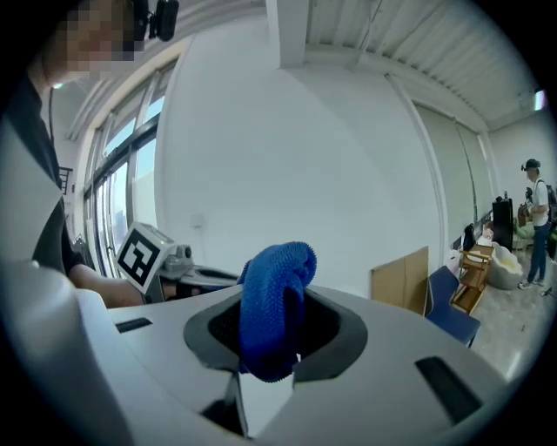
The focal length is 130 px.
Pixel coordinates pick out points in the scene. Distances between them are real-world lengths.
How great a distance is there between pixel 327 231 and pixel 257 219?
427mm

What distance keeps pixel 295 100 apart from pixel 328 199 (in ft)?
2.453

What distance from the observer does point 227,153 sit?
30.01 inches

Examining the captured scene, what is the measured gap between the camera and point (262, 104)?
0.743 m

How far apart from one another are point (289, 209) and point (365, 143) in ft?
2.326

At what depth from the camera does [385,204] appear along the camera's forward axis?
29.08 inches

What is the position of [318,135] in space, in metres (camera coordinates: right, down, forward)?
(0.255, -0.546, 0.741)

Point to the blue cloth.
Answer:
(277, 292)

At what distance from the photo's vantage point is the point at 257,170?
760mm

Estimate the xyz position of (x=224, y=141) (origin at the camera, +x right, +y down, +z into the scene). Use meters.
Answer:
(-0.368, -0.524, 0.761)

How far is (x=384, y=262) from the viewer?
742 millimetres

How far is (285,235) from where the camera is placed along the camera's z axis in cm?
76.6

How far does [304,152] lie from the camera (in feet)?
2.453

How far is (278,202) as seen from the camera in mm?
762

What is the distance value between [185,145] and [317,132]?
0.937 meters
